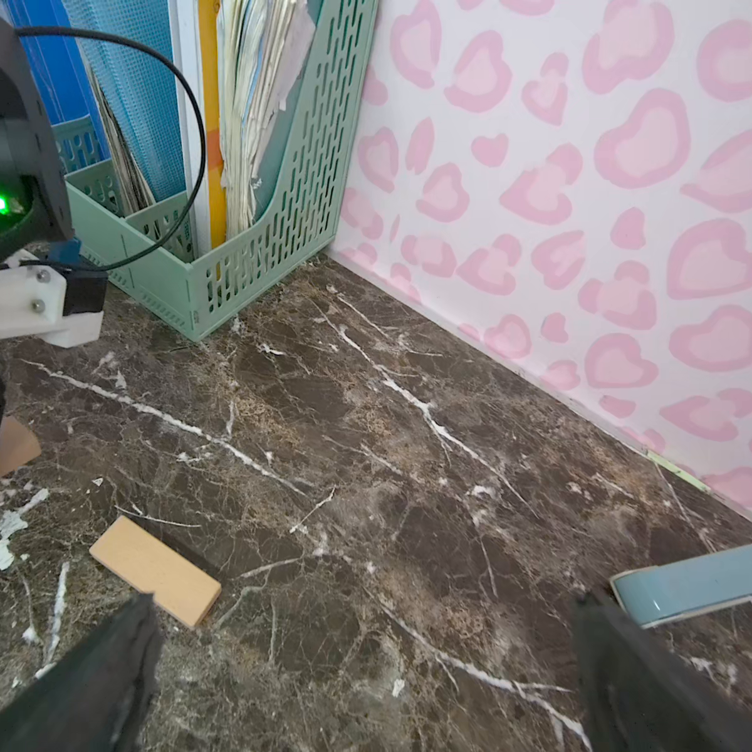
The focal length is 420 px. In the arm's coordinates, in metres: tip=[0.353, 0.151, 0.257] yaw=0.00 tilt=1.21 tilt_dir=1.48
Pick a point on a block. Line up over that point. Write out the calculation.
Block: at (128, 549)
Going straight down, the gripper lands at: (278, 727)
Offset right in the picture ≈ -0.120 m
Offset up in the picture ≈ 0.088 m
Picture right, in the arm's axes = (cos(yaw), sin(yaw)) = (cos(0.00), sin(0.00)) = (1.000, 0.000)
Picture up, in the arm's axes = (-sin(yaw), cos(yaw)) = (0.000, 1.000)
Move = offset right × picture right + offset up × picture up = -0.120 × (1.000, 0.000) + 0.088 × (0.000, 1.000) = (-0.120, 0.088) m
Goal = tip + move = (0.353, 0.151) + (-0.120, 0.088) = (0.233, 0.239) m
Distance to move = √((-0.120)² + 0.088²) = 0.149 m
Lined up to begin with (within 0.02 m)? 0.149 ≥ 0.02, so no
